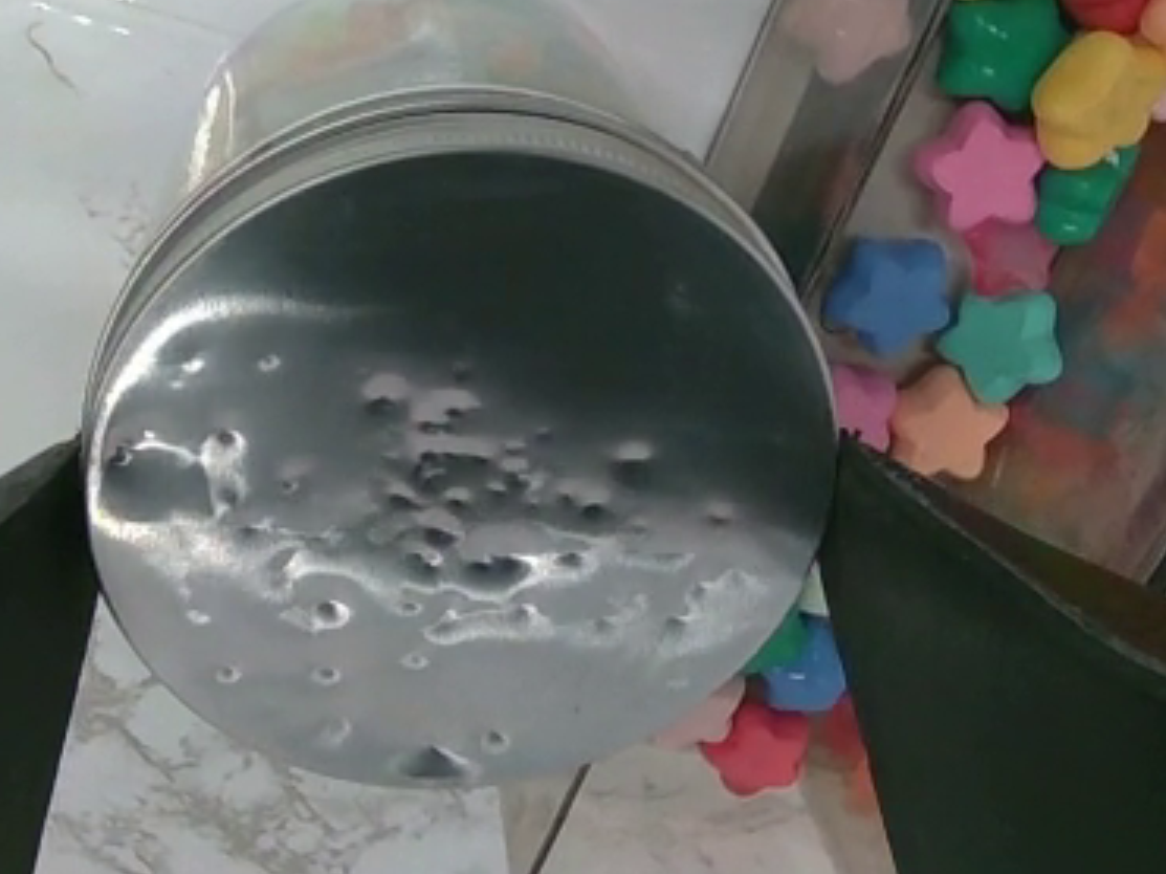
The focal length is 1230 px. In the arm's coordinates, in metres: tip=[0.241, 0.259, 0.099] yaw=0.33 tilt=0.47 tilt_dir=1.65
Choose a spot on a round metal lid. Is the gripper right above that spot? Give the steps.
Round metal lid: at (463, 435)
Where the gripper would land: (459, 476)
Gap right in the image ~ -0.001 m
Gap up in the image ~ 0.014 m
Image right, in the arm's axes = (cos(yaw), sin(yaw)) = (cos(0.33), sin(0.33)) = (0.946, 0.324)
Image up, in the arm's axes = (-sin(yaw), cos(yaw)) = (-0.324, 0.946)
Move = gap right * image right + gap up * image up = -0.001 * (0.946, 0.324) + 0.014 * (-0.324, 0.946) = (-0.005, 0.013) m
New position = tip + move = (0.241, 0.259) + (-0.005, 0.013) = (0.236, 0.272) m
Distance to move = sqrt((-0.005)**2 + 0.013**2) = 0.014 m
Lined up (within 0.02 m)? 0.014 < 0.02, so yes
